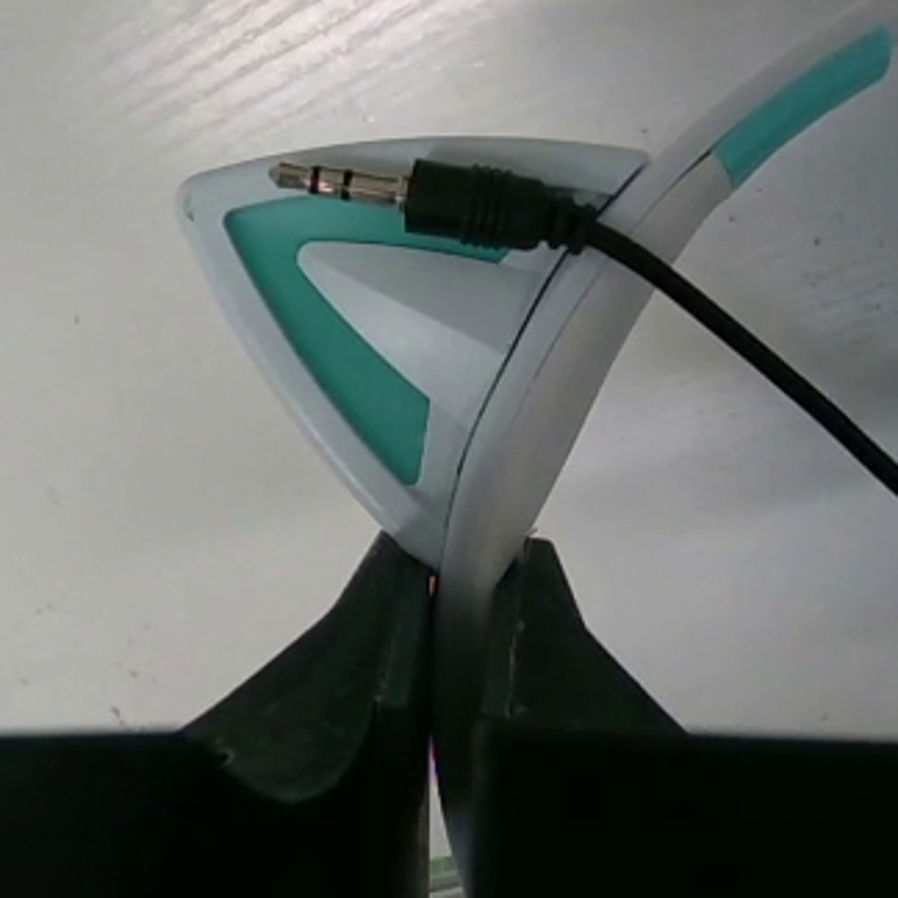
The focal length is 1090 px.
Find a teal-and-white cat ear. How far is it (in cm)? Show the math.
Position in the image: (381, 331)
Edge pixels: (189, 180), (509, 345)
Span in pixels = sqrt((509 - 189)^2 + (345 - 180)^2) = 360 px
True span ≈ 3.9 cm
Depth = focal length * true span / span in pixels = 1090 * 3.9 / 360 = 11.8 cm
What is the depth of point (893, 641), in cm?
28.3
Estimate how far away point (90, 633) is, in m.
0.32
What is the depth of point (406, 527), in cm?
12.4
